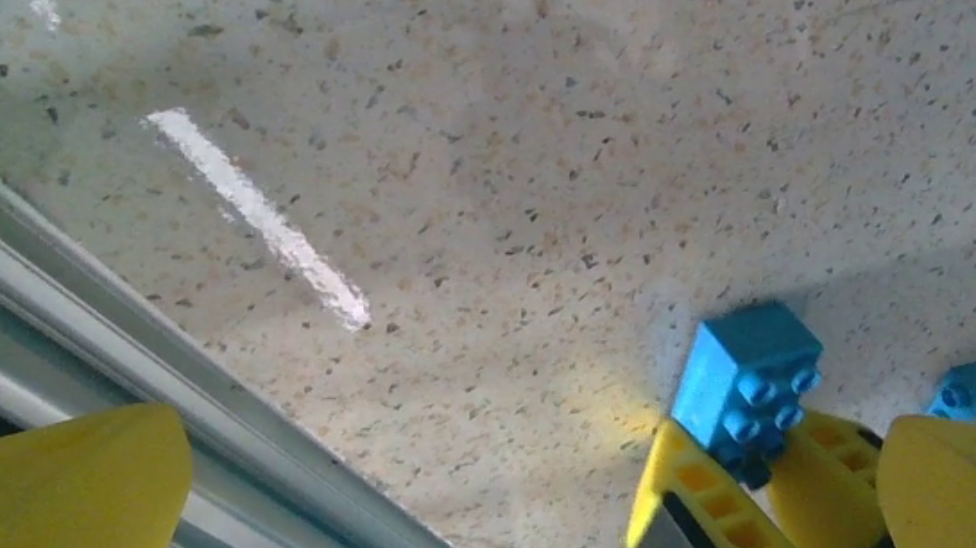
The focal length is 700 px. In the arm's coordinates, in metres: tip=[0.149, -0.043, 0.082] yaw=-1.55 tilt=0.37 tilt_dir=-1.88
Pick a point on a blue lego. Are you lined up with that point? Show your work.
Blue lego: at (754, 357)
Where the gripper would land: (414, 169)
Error right in the picture: about 0.089 m
Error up in the picture: about -0.072 m
Picture right, in the arm's axes = (cos(yaw), sin(yaw)) = (cos(-1.55), sin(-1.55)) = (0.021, -1.000)
Picture up, in the arm's axes = (-sin(yaw), cos(yaw)) = (1.000, 0.021)
Move = error right * picture right + error up * picture up = 0.089 * (0.021, -1.000) + (-0.072) * (1.000, 0.021) = (-0.070, -0.091) m
Goal = tip + move = (0.149, -0.043) + (-0.070, -0.091) = (0.079, -0.134) m
Length of the move = sqrt((-0.070)^2 + (-0.091)^2) = 0.115 m
Lined up (within 0.02 m)? 0.115 >= 0.02, so no
